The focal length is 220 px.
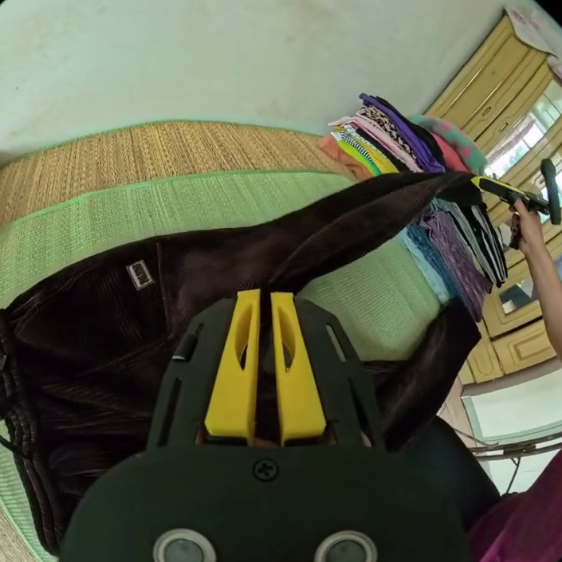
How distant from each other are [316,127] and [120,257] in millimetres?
1163

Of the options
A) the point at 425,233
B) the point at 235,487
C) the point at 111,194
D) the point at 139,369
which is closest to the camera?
the point at 235,487

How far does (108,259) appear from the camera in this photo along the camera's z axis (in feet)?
1.24

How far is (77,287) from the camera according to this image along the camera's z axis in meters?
0.33

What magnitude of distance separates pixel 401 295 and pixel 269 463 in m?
0.79

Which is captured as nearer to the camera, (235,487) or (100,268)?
(235,487)

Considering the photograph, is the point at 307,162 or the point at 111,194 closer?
the point at 111,194

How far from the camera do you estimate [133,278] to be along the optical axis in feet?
1.28

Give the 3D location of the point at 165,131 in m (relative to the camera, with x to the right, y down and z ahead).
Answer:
(-0.401, -0.550, 0.644)

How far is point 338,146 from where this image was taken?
0.97 meters

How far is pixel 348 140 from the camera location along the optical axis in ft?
3.03

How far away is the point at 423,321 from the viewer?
2.334 feet

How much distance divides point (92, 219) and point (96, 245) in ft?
0.27

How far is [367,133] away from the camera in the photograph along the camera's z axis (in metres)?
0.85

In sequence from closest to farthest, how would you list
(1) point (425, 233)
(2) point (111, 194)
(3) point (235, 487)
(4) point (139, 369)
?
(3) point (235, 487) < (4) point (139, 369) < (2) point (111, 194) < (1) point (425, 233)

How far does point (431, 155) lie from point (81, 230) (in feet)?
3.97

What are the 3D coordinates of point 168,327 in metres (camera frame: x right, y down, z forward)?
(-0.208, 0.083, 0.378)

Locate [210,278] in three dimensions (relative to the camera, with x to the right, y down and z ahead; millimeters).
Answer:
(-144, -6, 443)

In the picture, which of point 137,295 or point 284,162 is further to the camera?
point 284,162

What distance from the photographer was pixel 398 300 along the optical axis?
69.5 cm

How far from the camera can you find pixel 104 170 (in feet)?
1.60

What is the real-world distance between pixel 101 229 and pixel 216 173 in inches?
14.85

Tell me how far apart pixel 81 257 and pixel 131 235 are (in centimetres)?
12.7
